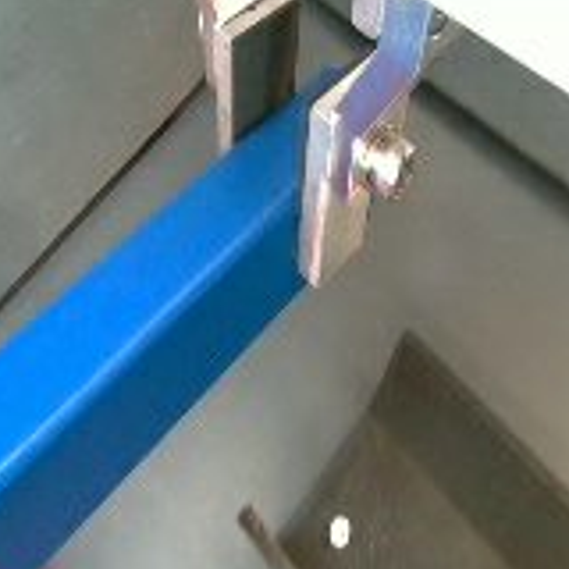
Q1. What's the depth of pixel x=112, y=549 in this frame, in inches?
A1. 11.4

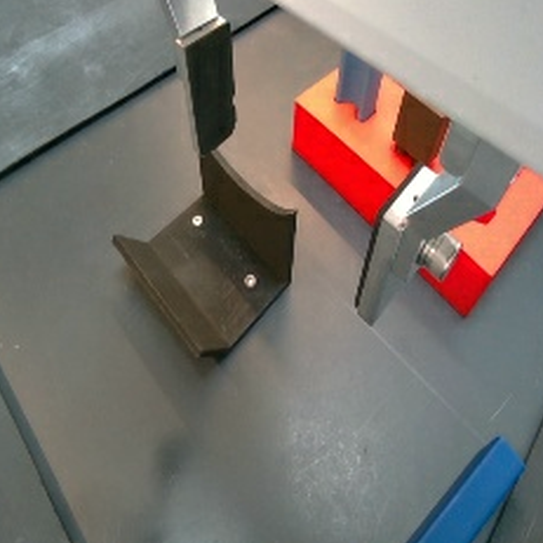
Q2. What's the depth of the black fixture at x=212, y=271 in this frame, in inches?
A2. 13.4

